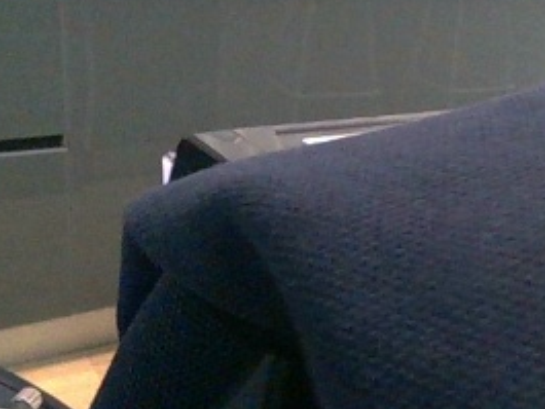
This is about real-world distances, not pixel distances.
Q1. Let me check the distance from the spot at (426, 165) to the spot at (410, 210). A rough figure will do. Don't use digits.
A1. one centimetre

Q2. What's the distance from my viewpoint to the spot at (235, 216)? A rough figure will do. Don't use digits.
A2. eight centimetres

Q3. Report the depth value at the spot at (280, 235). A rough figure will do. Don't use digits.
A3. eight centimetres

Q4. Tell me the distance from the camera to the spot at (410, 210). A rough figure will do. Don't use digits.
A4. eight centimetres

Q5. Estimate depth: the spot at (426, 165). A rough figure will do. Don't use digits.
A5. nine centimetres

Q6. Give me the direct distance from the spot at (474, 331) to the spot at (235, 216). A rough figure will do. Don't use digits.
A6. three centimetres

